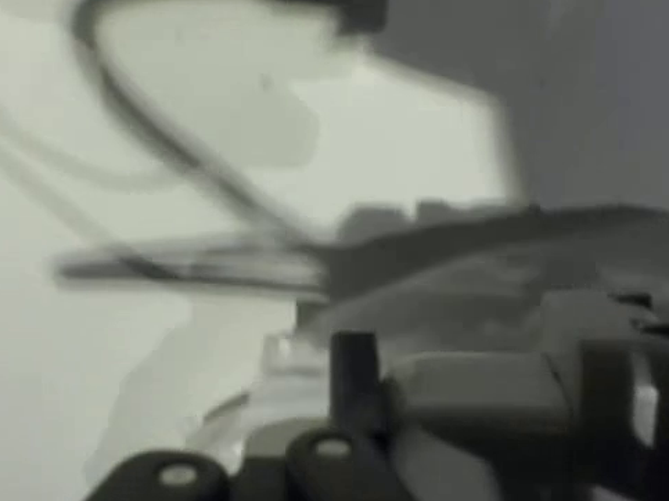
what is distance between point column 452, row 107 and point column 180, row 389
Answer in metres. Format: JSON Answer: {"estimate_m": 0.133}
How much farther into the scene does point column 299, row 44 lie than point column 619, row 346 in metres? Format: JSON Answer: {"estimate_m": 0.131}
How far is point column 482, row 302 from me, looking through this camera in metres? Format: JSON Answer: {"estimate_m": 0.284}
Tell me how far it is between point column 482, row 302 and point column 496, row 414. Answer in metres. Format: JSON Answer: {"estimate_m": 0.136}
